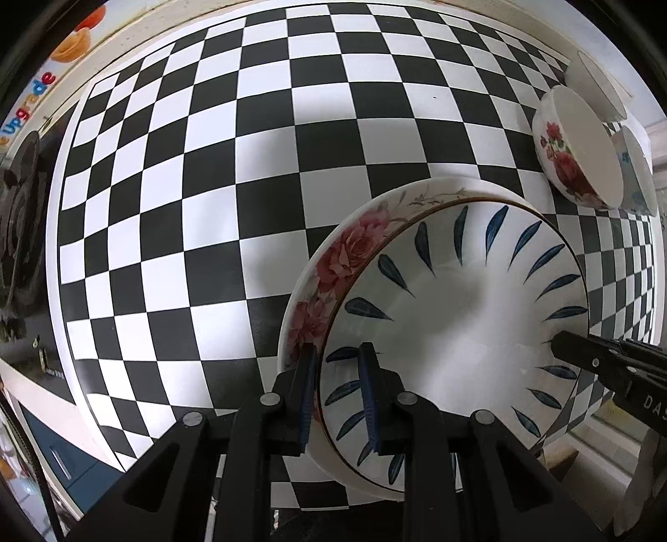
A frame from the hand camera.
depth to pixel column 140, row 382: 6 inches.
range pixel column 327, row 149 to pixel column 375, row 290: 4 inches.
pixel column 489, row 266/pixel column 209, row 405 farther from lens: Pixel column 209, row 405.
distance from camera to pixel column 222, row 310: 6 inches.
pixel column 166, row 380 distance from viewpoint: 6 inches.
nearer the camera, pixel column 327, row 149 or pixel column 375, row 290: Pixel column 375, row 290.
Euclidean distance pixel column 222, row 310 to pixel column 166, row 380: 3 inches.
